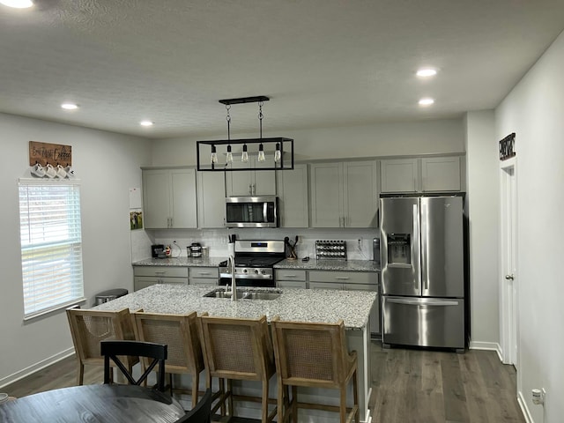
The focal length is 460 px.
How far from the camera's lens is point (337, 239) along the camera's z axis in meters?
6.05

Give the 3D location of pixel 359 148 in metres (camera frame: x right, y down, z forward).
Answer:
(1.00, -0.81, 5.88)

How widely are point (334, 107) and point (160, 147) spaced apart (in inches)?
127

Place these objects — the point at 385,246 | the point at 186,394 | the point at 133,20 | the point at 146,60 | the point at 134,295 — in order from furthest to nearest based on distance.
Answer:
the point at 385,246 > the point at 134,295 > the point at 186,394 > the point at 146,60 > the point at 133,20

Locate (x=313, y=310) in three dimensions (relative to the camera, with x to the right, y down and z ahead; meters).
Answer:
(0.24, 0.75, 3.46)

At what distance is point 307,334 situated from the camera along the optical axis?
9.46 feet

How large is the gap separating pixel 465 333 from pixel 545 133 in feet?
9.81

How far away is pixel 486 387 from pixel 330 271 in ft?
6.77

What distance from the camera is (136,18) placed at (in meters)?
2.15

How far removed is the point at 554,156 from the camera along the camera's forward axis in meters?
2.64

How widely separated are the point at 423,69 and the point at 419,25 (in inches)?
35.2

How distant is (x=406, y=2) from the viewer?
6.67ft

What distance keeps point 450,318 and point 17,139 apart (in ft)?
15.9

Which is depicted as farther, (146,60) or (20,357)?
(20,357)

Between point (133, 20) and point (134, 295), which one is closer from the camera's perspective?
point (133, 20)

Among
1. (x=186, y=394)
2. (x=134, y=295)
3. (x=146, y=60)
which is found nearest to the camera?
(x=146, y=60)

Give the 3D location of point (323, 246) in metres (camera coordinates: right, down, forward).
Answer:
(0.55, 0.46, 6.04)

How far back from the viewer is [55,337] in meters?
4.93

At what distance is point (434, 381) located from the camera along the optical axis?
13.9 ft

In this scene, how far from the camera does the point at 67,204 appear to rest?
5.14 m

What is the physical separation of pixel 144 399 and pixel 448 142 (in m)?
4.59

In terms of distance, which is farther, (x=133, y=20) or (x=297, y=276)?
(x=297, y=276)

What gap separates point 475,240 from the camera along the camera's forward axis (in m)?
4.92
